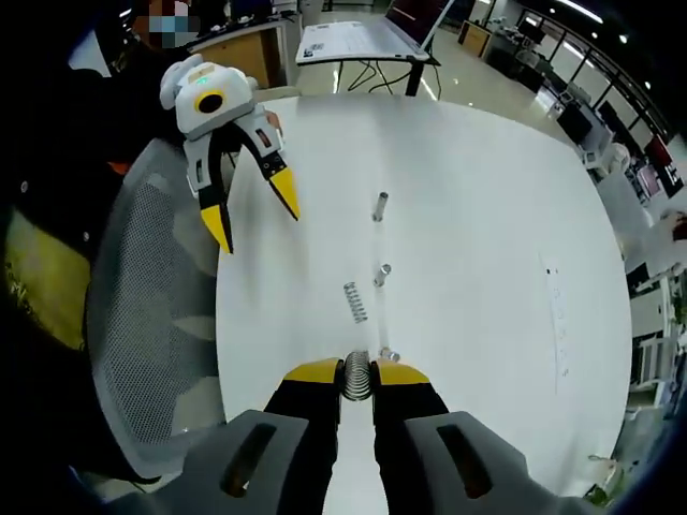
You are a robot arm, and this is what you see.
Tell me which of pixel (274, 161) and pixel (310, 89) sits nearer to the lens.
pixel (274, 161)
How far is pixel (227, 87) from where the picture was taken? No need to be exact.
about 13 cm
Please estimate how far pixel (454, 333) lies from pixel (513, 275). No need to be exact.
about 16 cm
